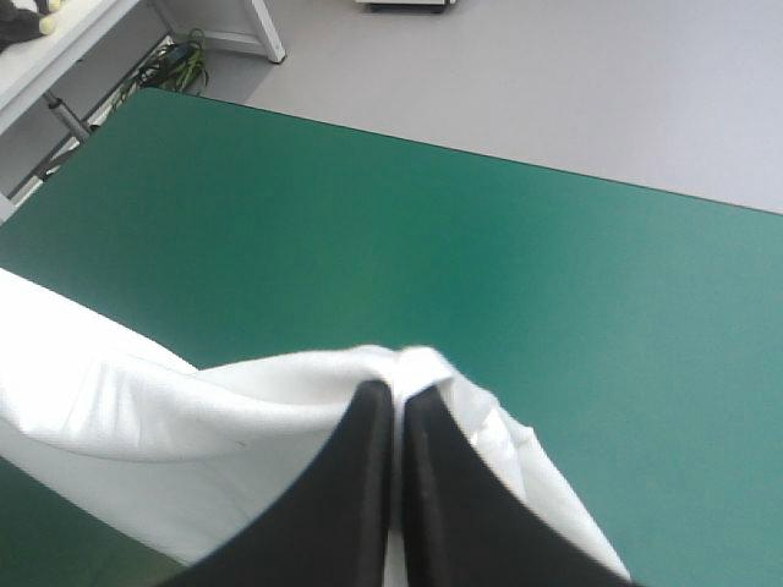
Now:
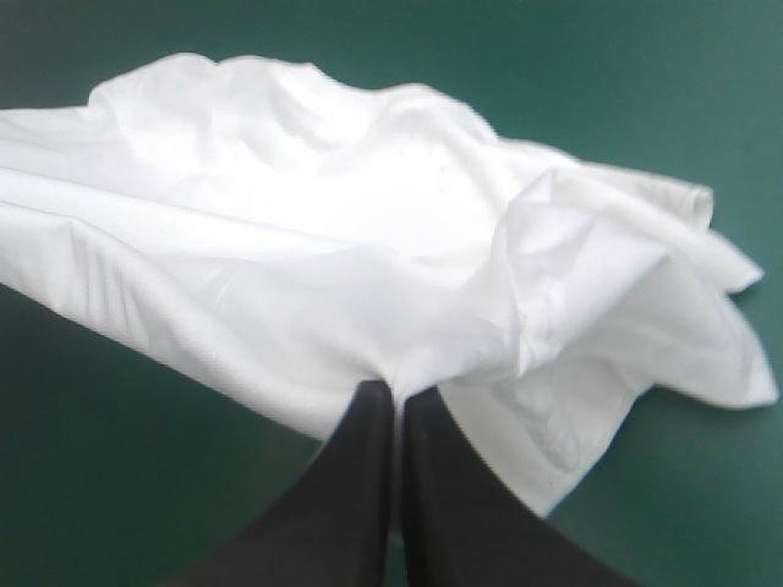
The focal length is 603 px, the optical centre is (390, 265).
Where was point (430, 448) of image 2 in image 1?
on the gripper
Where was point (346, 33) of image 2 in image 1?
[490, 222]
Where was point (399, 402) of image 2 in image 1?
on the gripper
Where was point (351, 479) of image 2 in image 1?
on the gripper
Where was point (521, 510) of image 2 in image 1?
on the gripper
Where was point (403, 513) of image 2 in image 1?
on the gripper
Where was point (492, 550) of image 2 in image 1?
on the gripper
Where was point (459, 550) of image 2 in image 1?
on the gripper
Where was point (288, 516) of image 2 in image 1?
on the gripper
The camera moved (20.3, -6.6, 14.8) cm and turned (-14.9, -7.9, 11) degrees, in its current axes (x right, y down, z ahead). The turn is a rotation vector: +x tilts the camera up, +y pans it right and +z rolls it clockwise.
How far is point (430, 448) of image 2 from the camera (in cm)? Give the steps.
In image 1: it moves with the camera, so can't triangulate
Depth by eye ≈ 9.1 cm
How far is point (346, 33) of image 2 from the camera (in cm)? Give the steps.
In image 1: (490, 222)
Lens distortion: small
Without the rotation = (490, 222) rotated by (14.9, 7.9, -11) degrees = (560, 25)
Shift in x = 560 − 346 = 214 px
Pixels from centre = 560 − 390 = 170 px
Depth = (focal length × move right − pixels from centre × move ahead) / shift = (603 × 20.3 − 170 × 14.8) / 214 = (12240.9 − 2516) / 214 = 9724.9 / 214 = 45.4 cm
